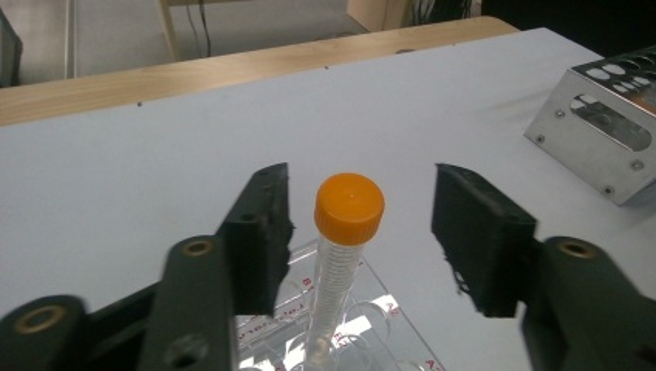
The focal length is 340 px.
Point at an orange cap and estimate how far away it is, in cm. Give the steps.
Pixel: (348, 204)
Opposite edges: (349, 173), (349, 245)
Span in pixels = 245 - 173 = 72 px
Real span ~ 2.2 cm
Depth = focal length * real span / span in pixels = 340 * 2.2 / 72 = 10.4 cm
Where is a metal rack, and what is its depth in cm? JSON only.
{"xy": [611, 132], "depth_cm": 27.2}
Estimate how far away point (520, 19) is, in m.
1.188
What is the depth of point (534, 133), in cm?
32.5
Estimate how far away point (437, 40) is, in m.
0.507
